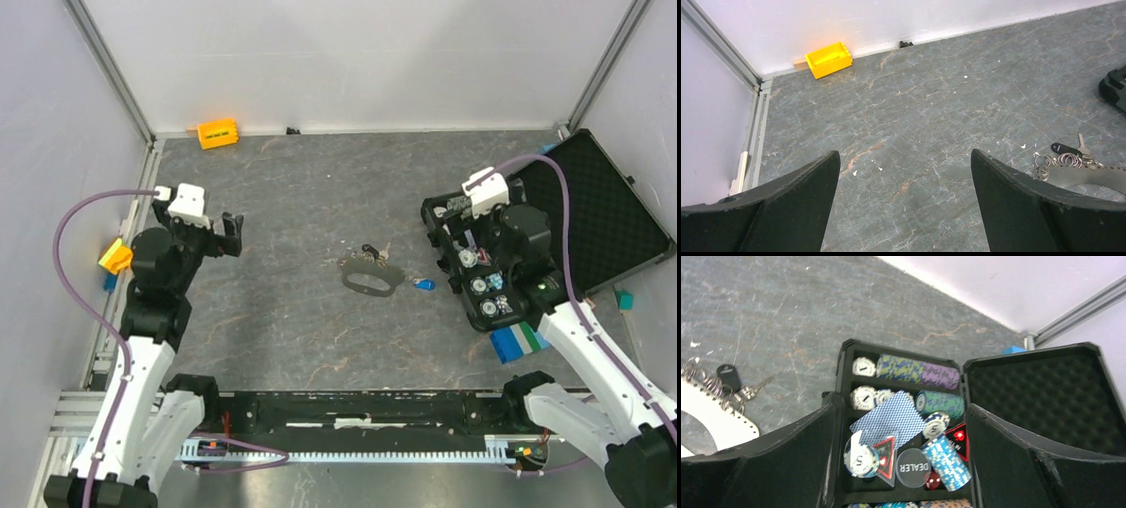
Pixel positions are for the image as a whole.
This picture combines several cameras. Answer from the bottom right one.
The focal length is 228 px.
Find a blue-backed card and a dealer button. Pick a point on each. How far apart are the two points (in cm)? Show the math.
Blue-backed card: pixel (890, 418), depth ≈ 30.8 cm
Dealer button: pixel (912, 466), depth ≈ 30.0 cm
Gap across the image ≈ 6.8 cm
Depth gap = 30.8 − 30.0 = 0.8 cm
Total distance = √(gap across the image² + depth gap²) = √(6.8² + 0.8²) = 6.8 cm
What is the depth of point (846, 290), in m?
0.45
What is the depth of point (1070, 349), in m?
0.36
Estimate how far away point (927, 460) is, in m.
0.31
